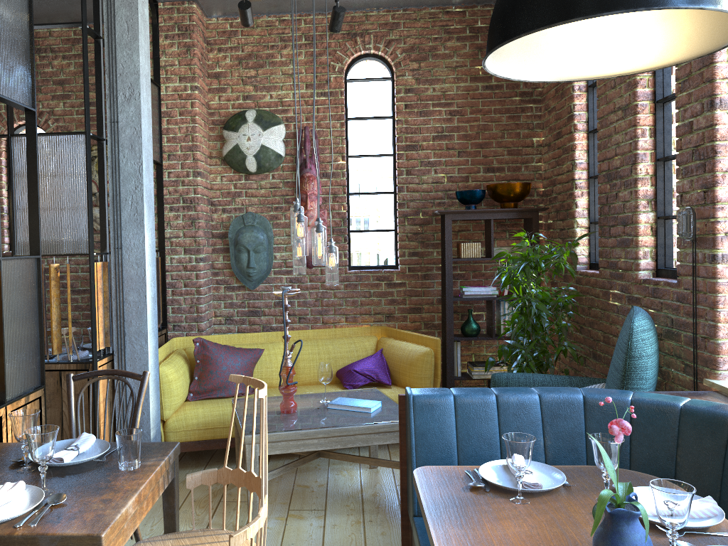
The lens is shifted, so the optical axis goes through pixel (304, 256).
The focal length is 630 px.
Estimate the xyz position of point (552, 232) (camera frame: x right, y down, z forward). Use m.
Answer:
(1.88, -0.19, 4.76)

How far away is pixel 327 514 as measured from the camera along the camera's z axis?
335cm

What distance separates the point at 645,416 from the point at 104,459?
2001 millimetres

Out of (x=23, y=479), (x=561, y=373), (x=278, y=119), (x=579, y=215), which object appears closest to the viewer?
(x=23, y=479)

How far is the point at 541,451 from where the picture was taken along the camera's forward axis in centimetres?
248

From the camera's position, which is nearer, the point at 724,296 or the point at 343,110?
the point at 724,296

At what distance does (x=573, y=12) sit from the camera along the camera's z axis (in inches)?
47.0

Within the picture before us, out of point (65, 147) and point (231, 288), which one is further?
point (231, 288)

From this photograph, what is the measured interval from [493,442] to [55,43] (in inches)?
184

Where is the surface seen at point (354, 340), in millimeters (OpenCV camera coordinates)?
(393, 660, 4920)

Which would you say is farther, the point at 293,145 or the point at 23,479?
the point at 293,145

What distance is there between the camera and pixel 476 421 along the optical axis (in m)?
2.52

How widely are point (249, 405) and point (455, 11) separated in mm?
3475

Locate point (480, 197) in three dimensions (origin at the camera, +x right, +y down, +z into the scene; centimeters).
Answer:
(131, -44, 467)

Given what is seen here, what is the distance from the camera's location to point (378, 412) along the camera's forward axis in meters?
3.45

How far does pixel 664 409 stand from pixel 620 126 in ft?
6.02

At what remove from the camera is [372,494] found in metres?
3.60

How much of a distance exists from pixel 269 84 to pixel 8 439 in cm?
347

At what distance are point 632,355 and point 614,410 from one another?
39 cm

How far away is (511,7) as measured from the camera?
1.31 m

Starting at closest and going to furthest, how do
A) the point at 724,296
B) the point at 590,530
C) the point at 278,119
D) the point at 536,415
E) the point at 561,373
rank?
the point at 590,530 < the point at 536,415 < the point at 724,296 < the point at 561,373 < the point at 278,119

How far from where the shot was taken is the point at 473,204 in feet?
15.5

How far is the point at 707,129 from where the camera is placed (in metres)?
2.73
